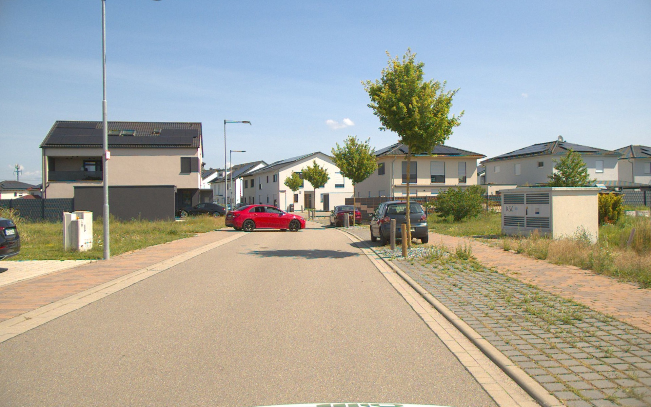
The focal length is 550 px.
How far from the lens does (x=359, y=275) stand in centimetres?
1141

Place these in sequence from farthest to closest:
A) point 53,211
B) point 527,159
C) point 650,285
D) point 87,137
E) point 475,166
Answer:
point 527,159 → point 475,166 → point 87,137 → point 53,211 → point 650,285

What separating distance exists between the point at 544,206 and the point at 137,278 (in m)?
14.1

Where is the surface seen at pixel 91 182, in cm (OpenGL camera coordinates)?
(-2172, 155, -4970)

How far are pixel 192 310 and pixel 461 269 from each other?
6.21 meters

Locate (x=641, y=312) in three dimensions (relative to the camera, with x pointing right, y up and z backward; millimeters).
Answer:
(3937, -1353, -6933)

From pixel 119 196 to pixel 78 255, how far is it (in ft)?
118

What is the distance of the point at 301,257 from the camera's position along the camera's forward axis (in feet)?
49.3

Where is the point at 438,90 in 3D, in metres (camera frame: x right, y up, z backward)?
(2.98, 2.90, -15.22)

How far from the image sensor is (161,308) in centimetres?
776

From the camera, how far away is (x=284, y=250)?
17117mm

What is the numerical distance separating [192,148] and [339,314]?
46.1m

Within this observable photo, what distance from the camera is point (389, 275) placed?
1151cm

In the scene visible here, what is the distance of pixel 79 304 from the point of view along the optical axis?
8025mm

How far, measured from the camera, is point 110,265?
12581 millimetres

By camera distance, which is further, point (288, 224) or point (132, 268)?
point (288, 224)

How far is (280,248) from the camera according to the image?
696 inches

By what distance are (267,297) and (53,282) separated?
424 centimetres

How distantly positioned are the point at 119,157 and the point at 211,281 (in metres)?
43.6

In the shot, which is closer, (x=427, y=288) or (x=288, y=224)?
(x=427, y=288)

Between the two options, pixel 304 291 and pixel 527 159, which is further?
pixel 527 159

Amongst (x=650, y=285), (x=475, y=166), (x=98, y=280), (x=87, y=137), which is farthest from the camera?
(x=475, y=166)

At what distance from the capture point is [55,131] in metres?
51.5
